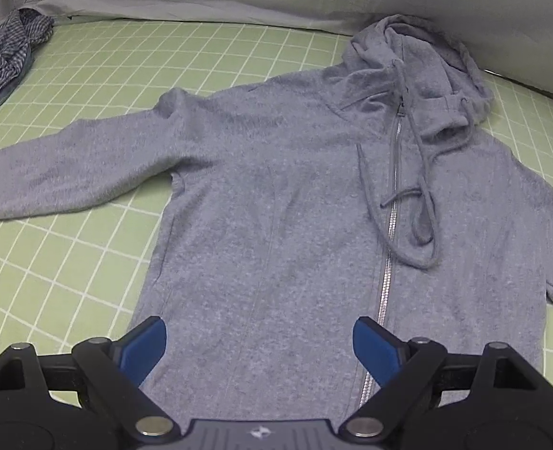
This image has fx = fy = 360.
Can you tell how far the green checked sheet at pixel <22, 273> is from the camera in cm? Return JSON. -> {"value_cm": 27}
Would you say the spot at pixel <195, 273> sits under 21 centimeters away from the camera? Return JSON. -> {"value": false}
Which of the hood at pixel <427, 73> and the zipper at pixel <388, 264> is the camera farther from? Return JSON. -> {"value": "hood"}
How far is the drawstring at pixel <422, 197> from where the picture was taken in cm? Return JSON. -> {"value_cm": 32}
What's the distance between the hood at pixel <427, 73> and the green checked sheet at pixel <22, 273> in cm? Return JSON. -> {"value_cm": 53}
